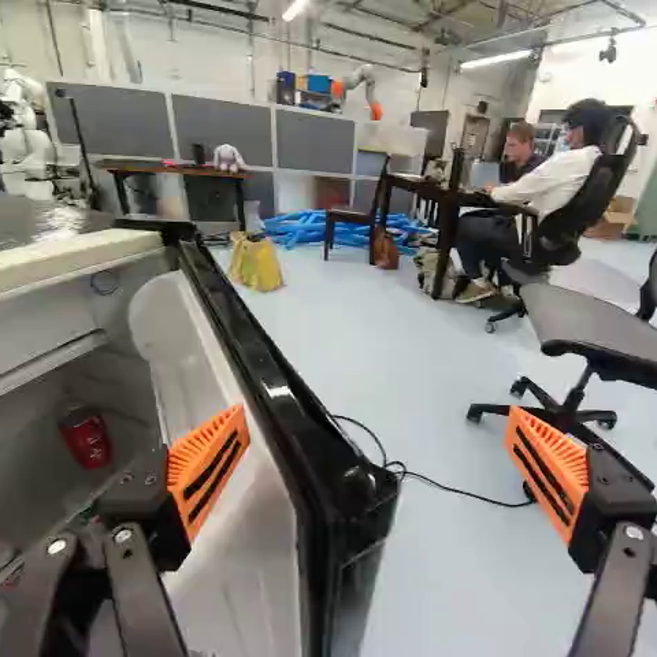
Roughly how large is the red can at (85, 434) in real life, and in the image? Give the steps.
Physical size: about 11.1 cm
Endpoints: (75, 407), (97, 467)
Size in the image = sqrt((97 - 75)^2 + (467 - 407)^2) = 64 px
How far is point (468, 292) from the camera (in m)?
2.46
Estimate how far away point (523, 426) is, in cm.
16.3
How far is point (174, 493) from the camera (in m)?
0.12
